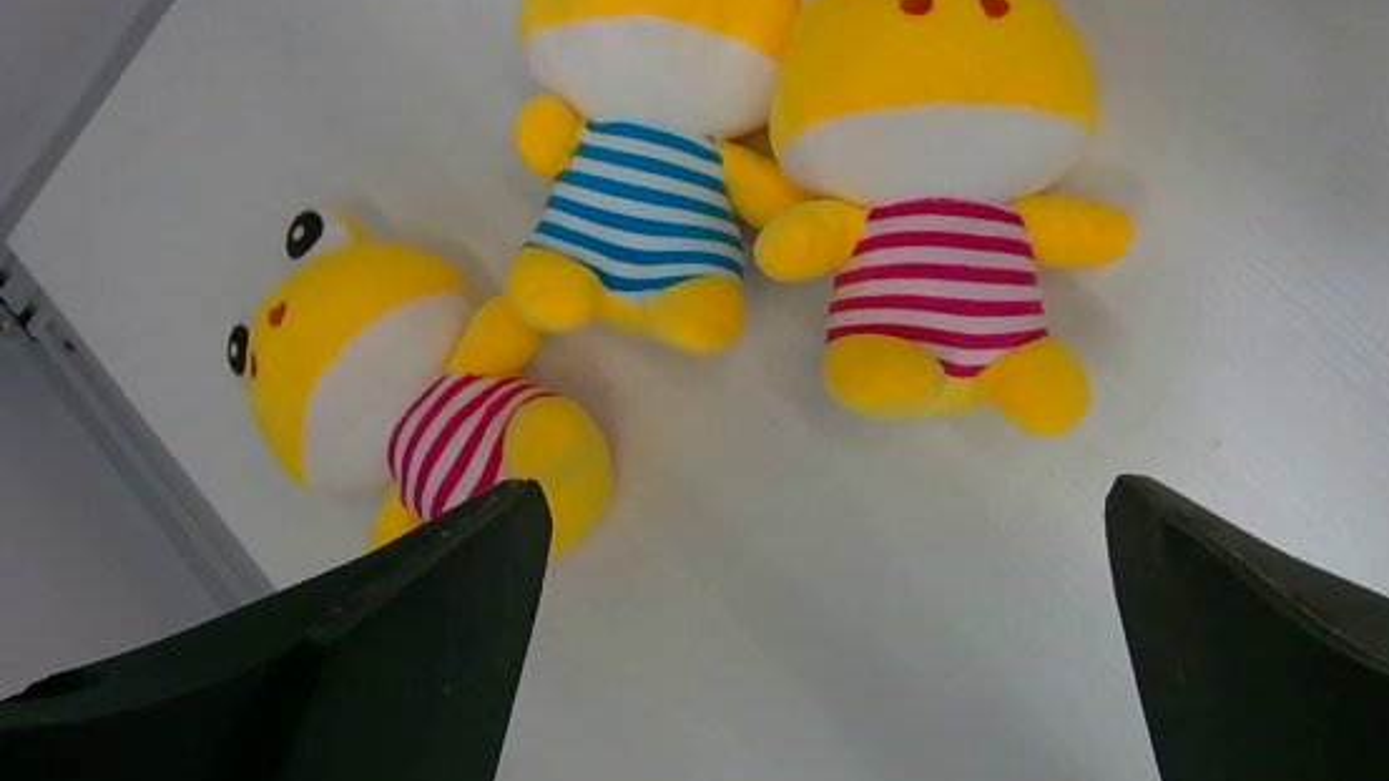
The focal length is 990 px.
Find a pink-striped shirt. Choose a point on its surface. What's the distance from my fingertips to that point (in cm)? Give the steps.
Where the fingertips would meet: pixel (822, 504), depth ≈ 14.9 cm
Pink-striped shirt: pixel (940, 274), depth ≈ 35.2 cm
Forward = object depth − fingertip depth = 35.2 − 14.9 = 20.3 cm
Right of the fingertips ≈ 4.4 cm
Down from the fingertips ≈ -5.6 cm
Straight-line distance = √(forward² + right² + down²) = √(20.3² + 4.4² + (-5.6)²) = 21.5 cm
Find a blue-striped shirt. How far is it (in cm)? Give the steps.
Location: (639, 207)
Edges: (554, 191), (740, 235)
Size in pixels = √((740 − 554)² + (235 − 191)²) = 191 px
True size ≈ 7.6 cm
Distance from the camera = focal length × true size ÷ size in pixels = 990 × 7.6 ÷ 191 = 39.4 cm
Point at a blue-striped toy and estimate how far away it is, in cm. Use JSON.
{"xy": [656, 18], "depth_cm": 36.2}
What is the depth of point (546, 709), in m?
0.481
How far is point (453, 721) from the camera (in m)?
0.114
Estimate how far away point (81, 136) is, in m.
0.553
